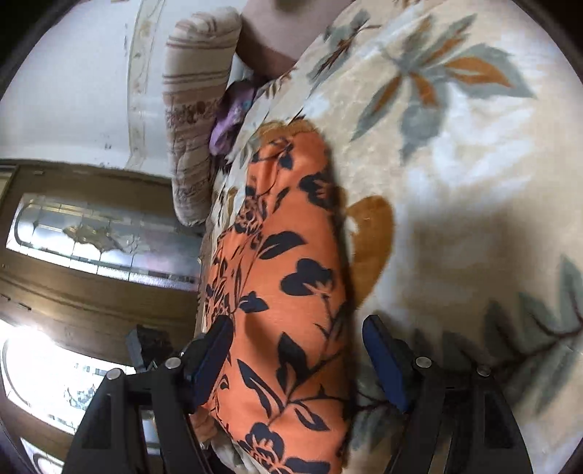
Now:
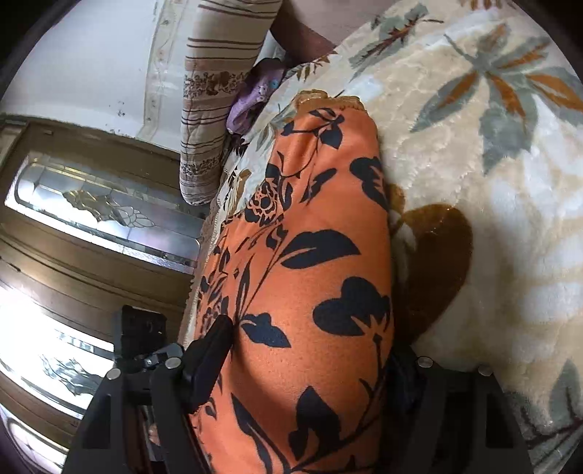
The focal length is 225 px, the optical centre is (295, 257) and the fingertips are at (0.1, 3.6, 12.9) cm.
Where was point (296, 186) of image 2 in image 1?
[269, 201]
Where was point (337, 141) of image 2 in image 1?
[290, 164]
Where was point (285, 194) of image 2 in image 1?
[262, 208]
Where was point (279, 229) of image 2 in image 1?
[259, 235]
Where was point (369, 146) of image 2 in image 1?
[315, 163]
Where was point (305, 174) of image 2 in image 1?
[273, 191]
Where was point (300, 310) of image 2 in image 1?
[272, 284]
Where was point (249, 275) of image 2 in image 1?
[241, 271]
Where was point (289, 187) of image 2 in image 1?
[263, 202]
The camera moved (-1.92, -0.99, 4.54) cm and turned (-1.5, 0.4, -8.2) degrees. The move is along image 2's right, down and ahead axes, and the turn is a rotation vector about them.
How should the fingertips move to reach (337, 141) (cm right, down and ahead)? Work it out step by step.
In image 1: (290, 164)
Lens distortion: too large to triangulate
Depth by eye ≈ 11.4 cm
Right of the camera ≈ 2.4 cm
Down from the camera ≈ -6.6 cm
Offset = (right, down, depth) − fingertips = (2.4, -6.6, 11.4) − (0.1, 3.6, 12.9) = (2.3, -10.2, -1.5) cm
If I closed now, would that point be between the fingertips? no
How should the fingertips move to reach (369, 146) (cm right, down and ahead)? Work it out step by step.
In image 1: (315, 163)
Lens distortion: too large to triangulate
Depth by eye ≈ 11.1 cm
Right of the camera ≈ 4.2 cm
Down from the camera ≈ -6.3 cm
Offset = (right, down, depth) − fingertips = (4.2, -6.3, 11.1) − (0.1, 3.6, 12.9) = (4.1, -9.9, -1.8) cm
If I closed now, would that point be between the fingertips? no
